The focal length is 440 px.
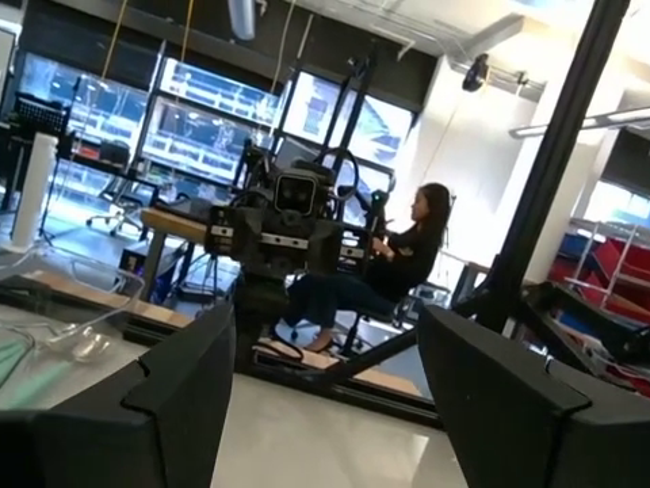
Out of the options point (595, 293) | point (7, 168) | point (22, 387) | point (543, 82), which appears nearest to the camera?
point (22, 387)

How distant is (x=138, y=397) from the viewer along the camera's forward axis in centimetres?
5.9

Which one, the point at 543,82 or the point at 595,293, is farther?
the point at 543,82

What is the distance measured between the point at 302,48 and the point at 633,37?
8.972 ft

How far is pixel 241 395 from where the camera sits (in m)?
0.597

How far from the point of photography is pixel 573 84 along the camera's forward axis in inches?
25.98

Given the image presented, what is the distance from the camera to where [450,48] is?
448.9 cm

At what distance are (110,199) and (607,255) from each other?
4332 mm

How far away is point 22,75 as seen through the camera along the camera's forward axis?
3.791 m

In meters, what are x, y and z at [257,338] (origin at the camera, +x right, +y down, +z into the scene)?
(-0.107, 0.148, 0.680)

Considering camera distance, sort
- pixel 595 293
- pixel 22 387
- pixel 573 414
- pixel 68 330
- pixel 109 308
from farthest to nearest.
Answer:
1. pixel 595 293
2. pixel 109 308
3. pixel 68 330
4. pixel 22 387
5. pixel 573 414

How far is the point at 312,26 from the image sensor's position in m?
4.439

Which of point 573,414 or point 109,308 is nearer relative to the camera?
point 573,414

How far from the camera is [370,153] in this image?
16.002 ft

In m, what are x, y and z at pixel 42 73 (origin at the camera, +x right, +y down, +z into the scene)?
(-2.612, -1.574, 3.820)

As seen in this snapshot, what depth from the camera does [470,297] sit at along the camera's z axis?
71.6cm

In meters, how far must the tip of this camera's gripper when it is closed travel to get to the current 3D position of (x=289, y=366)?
0.626

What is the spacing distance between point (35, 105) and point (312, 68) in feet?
8.459

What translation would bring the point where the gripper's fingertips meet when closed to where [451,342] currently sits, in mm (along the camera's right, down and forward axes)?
(25, 0, -19)

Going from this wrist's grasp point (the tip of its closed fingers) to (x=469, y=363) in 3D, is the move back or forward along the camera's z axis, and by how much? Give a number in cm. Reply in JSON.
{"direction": "back", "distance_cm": 2.6}

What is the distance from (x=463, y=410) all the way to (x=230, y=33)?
15.634 feet

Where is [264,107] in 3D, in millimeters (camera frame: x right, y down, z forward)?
(-617, -1371, 4389)

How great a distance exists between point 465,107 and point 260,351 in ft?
15.021

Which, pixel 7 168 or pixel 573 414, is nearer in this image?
pixel 573 414

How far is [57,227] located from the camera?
3.337 metres

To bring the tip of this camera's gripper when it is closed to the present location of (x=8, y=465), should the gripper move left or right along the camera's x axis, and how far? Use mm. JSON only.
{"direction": "left", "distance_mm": 27}

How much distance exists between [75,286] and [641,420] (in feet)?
2.658
